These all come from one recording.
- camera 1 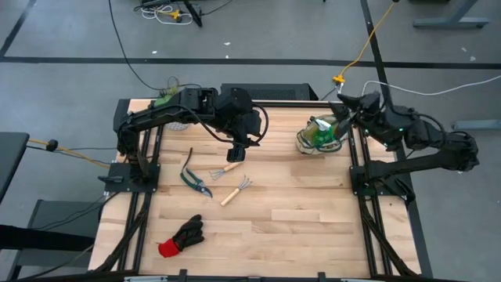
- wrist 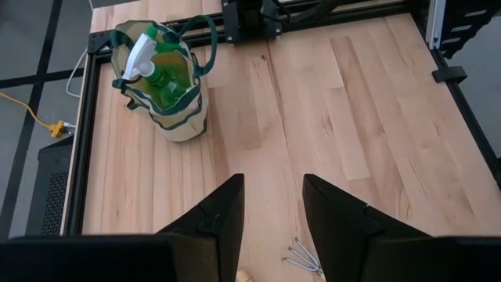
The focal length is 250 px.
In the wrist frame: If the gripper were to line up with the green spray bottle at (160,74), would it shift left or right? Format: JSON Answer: {"estimate": "left"}
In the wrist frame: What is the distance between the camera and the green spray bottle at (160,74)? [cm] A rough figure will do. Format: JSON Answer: {"estimate_cm": 41}
